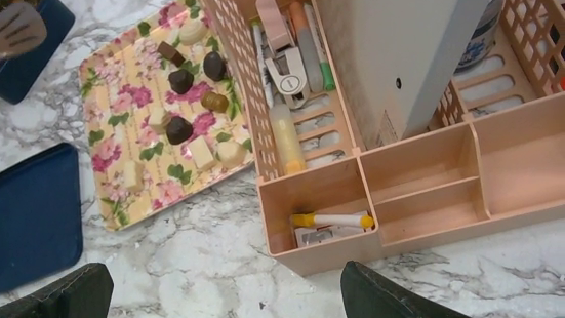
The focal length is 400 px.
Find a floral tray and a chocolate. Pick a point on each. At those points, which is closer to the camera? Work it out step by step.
Floral tray: pixel (124, 77), depth ≈ 56.4 cm
Chocolate: pixel (178, 129), depth ≈ 47.4 cm
Depths: 47.4 < 56.4
Closer: chocolate
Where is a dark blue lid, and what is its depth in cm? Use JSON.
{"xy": [28, 216], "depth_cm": 56.0}
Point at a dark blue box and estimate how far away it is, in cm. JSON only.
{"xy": [9, 78], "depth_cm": 61.9}
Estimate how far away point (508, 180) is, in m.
0.322
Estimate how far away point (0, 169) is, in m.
0.617
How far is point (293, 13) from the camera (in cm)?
45.4
